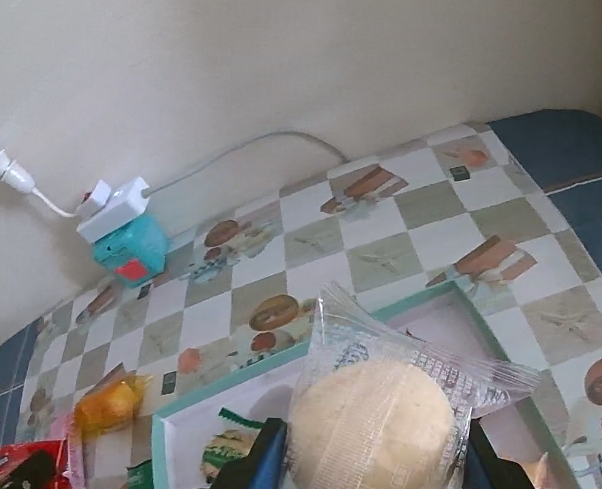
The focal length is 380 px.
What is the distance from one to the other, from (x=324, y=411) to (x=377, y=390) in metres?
0.017

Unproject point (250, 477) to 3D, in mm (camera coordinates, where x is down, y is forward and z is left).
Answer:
(53, 76, 14)

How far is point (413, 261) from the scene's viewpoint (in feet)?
1.123

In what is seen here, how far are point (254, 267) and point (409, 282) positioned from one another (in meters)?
0.178

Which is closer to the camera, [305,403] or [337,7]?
[305,403]

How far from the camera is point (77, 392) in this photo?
0.417m

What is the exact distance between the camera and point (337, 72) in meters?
0.422

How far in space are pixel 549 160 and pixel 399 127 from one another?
196mm

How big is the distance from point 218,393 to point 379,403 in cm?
24.4

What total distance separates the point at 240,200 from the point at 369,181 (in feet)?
0.596

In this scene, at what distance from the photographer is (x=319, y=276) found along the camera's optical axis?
1.230ft

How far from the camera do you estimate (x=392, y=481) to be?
0.081 m

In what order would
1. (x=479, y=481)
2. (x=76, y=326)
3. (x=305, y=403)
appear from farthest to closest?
(x=76, y=326)
(x=305, y=403)
(x=479, y=481)

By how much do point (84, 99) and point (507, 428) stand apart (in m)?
0.551

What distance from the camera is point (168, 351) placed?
39.1 centimetres

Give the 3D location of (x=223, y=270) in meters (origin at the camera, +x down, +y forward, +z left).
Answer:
(0.029, 0.442, 0.091)

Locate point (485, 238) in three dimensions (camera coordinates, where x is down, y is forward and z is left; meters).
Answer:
(-0.011, 0.328, -0.172)

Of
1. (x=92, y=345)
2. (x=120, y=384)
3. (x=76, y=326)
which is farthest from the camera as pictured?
(x=76, y=326)

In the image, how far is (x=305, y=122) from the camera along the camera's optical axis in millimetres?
463

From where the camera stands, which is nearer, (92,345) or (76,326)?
(92,345)

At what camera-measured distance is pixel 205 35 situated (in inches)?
14.81

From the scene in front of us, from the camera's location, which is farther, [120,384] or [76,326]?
[76,326]

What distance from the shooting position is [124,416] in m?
0.326
